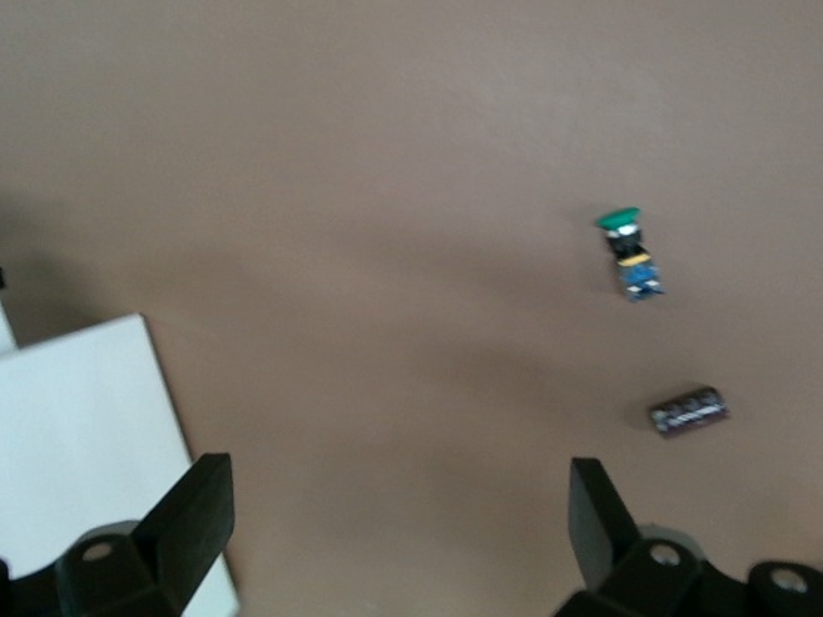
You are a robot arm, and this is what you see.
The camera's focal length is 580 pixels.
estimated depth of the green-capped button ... 50 cm.
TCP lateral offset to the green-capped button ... Right by 17 cm.
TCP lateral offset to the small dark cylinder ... Right by 23 cm.
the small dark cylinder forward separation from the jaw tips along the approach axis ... 34 cm.
